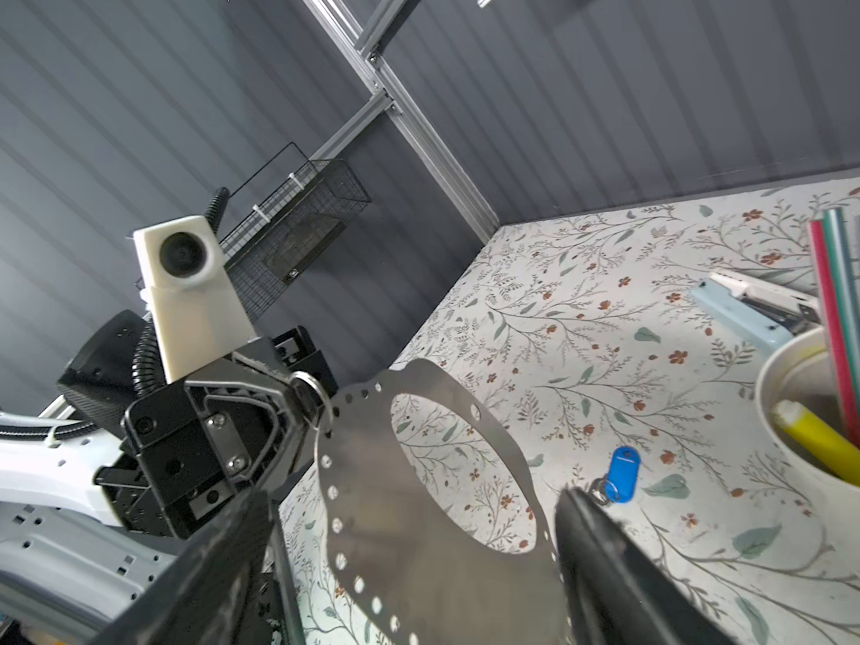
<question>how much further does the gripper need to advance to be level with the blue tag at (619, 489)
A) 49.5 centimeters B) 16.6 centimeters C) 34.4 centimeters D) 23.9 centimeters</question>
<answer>B</answer>
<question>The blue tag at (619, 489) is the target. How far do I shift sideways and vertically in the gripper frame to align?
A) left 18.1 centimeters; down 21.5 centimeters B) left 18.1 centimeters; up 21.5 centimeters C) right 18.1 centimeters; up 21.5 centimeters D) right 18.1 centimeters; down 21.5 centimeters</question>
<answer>D</answer>
